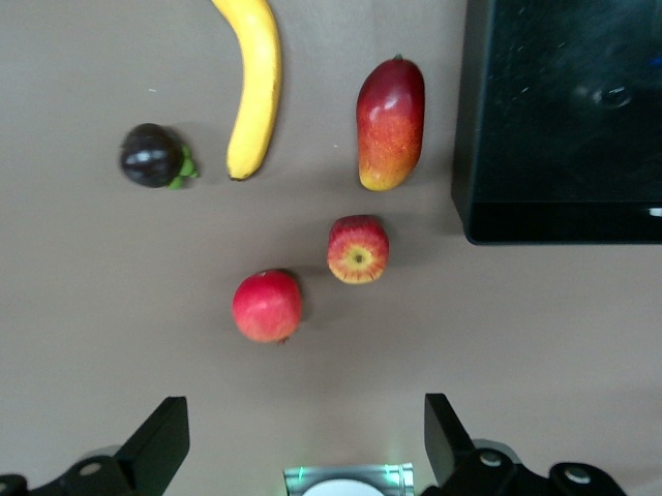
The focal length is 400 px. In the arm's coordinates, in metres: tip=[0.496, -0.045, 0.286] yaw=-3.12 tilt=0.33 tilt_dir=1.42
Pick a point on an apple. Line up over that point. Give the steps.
Apple: at (357, 253)
Spot straight below the gripper: (338, 199)
Offset right in the image: about 0.020 m
Offset up in the image: about -0.038 m
Image right, in the arm's axes = (cos(yaw), sin(yaw)) = (cos(-3.12), sin(-3.12)) = (-1.000, -0.022)
Image up, in the arm's axes = (-sin(yaw), cos(yaw)) = (0.022, -1.000)
Move = offset right * image right + offset up * image up = 0.020 * (-1.000, -0.022) + (-0.038) * (0.022, -1.000) = (-0.021, 0.038) m
New position = tip + move = (0.496, -0.045) + (-0.021, 0.038) = (0.475, -0.007) m
Distance to move = sqrt((-0.021)^2 + 0.038^2) = 0.043 m
Already lined up (within 0.02 m)? 0.043 >= 0.02, so no
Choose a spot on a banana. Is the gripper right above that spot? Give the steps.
Banana: at (251, 20)
Spot straight below the gripper: (338, 199)
Offset right in the image: about -0.070 m
Offset up in the image: about 0.172 m
Image right, in the arm's axes = (cos(yaw), sin(yaw)) = (cos(-3.12), sin(-3.12)) = (-1.000, -0.022)
Image up, in the arm's axes = (-sin(yaw), cos(yaw)) = (0.022, -1.000)
Move = offset right * image right + offset up * image up = -0.070 * (-1.000, -0.022) + 0.172 * (0.022, -1.000) = (0.074, -0.170) m
New position = tip + move = (0.496, -0.045) + (0.074, -0.170) = (0.570, -0.215) m
Distance to move = sqrt(0.074^2 + (-0.170)^2) = 0.185 m
Lined up (within 0.02 m)? 0.185 >= 0.02, so no
